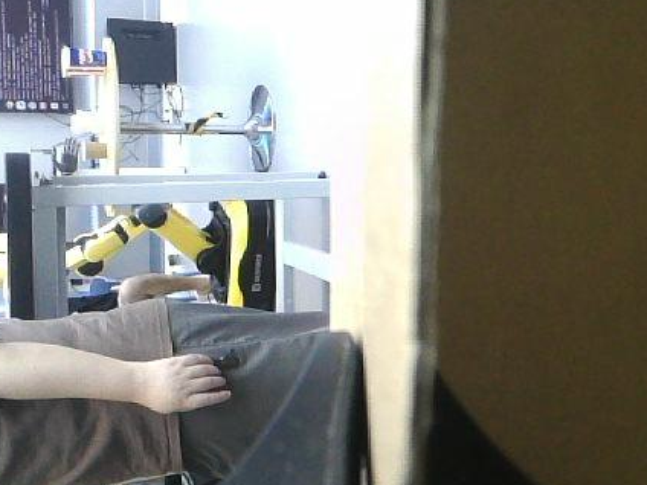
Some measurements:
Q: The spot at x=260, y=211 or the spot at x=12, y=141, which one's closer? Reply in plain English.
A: The spot at x=260, y=211 is in front.
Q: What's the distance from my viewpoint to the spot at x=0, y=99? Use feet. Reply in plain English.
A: Depth: 15.3 feet.
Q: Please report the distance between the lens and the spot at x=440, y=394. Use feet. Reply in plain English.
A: It's 0.3 feet away.
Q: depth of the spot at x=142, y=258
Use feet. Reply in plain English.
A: That's 14.7 feet.
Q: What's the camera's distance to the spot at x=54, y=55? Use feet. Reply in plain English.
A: About 15.5 feet.
